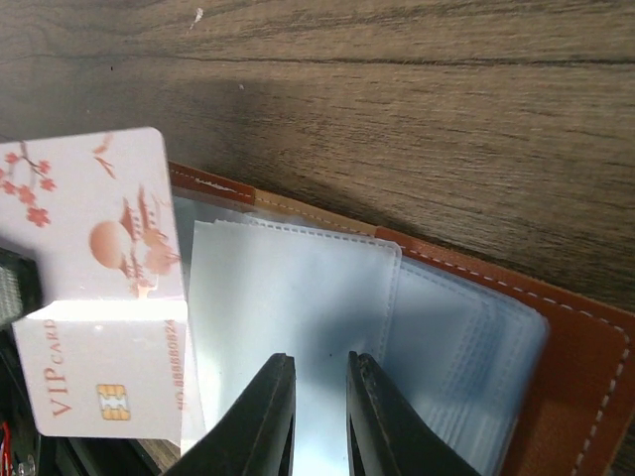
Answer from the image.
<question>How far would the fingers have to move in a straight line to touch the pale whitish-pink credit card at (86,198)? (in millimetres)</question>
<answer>Roughly 75 mm.</answer>
